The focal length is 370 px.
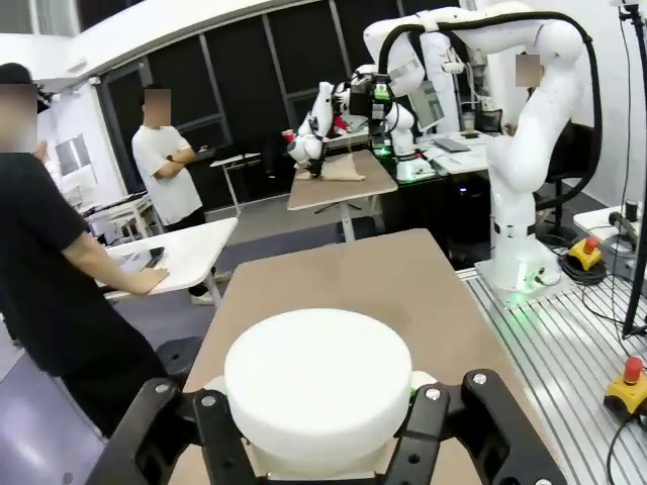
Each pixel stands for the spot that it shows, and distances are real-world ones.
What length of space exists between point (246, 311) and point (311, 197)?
1.242 metres

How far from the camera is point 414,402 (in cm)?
10.0

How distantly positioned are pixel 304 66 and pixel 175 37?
1782mm

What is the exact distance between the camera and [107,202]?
4516mm

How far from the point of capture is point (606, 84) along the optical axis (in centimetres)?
200.2

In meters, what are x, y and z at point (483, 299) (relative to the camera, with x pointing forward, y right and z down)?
(0.912, 0.433, 0.137)

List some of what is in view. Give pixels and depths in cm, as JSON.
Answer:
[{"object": "cap", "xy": [318, 377], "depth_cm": 9.2}]

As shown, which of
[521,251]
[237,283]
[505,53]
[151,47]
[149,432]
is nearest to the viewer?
[149,432]

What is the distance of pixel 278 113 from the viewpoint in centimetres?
459.1

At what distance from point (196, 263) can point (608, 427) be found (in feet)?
4.154

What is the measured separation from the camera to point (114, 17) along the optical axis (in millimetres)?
3564

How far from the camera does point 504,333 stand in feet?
2.551

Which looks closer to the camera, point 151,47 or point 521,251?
point 521,251

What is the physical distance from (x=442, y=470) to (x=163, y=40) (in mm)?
5138

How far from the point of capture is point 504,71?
368.2cm

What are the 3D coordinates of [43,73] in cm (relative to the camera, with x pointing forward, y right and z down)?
(317.9, -343.0, -216.3)

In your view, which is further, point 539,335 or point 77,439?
point 77,439

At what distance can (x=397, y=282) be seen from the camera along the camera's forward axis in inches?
33.26
